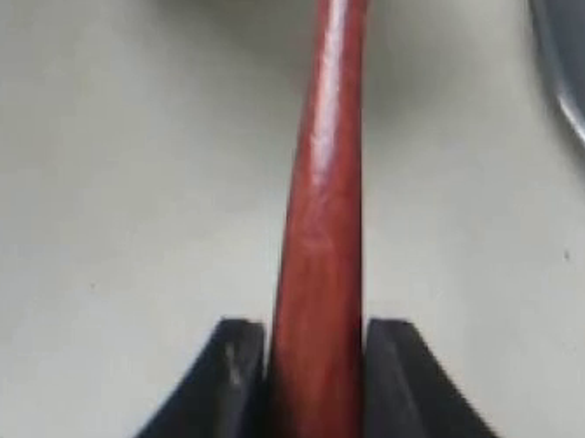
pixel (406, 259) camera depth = 10.0 inches.
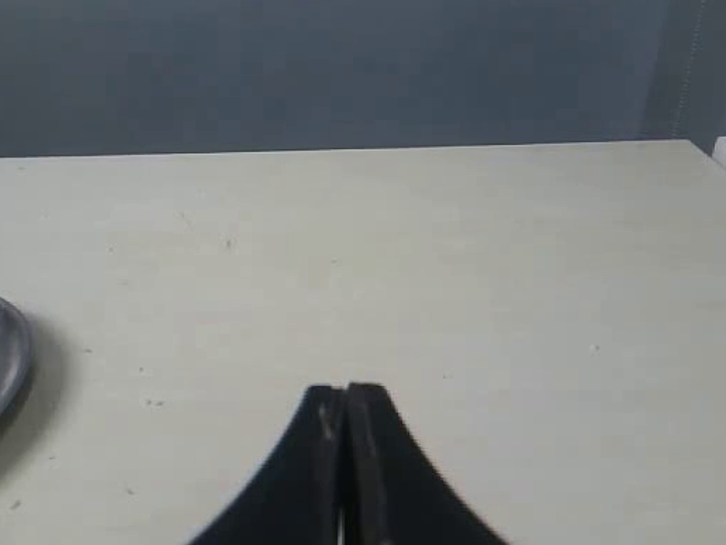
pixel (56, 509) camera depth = 13.0 inches.
